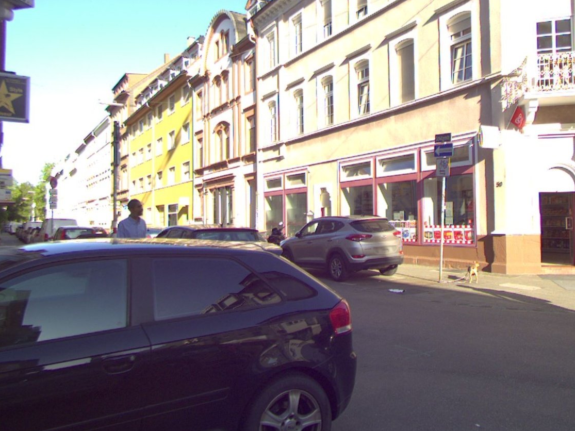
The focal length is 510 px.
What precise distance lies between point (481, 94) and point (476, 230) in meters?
3.67

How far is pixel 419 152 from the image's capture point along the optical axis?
16.2 m

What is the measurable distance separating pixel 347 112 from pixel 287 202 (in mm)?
5844

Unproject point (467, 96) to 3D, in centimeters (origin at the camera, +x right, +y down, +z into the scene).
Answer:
(517, -328, 1444)

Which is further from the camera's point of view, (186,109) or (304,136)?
(186,109)

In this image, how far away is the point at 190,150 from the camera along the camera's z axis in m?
36.1

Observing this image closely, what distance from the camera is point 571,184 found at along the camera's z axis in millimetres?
13072

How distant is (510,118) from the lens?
1323cm

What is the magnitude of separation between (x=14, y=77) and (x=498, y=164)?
11319mm

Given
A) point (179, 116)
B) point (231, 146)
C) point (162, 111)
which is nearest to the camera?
point (231, 146)

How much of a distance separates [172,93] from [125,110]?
17.1m

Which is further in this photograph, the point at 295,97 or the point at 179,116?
the point at 179,116

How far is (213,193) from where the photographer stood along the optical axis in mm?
32076

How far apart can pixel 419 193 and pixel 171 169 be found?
92.4 feet

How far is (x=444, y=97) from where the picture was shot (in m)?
15.2

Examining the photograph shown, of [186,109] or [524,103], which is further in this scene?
[186,109]

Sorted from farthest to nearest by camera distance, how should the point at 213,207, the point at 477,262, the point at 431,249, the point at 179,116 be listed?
the point at 179,116 > the point at 213,207 > the point at 431,249 > the point at 477,262

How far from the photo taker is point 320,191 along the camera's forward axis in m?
21.4

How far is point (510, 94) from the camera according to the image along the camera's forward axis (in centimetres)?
1321

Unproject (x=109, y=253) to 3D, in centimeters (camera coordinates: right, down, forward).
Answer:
(-101, 21, 295)

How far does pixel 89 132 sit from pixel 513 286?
235 feet

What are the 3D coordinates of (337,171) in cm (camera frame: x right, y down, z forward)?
(199, -168, 2022)

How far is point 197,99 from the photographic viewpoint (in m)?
34.6
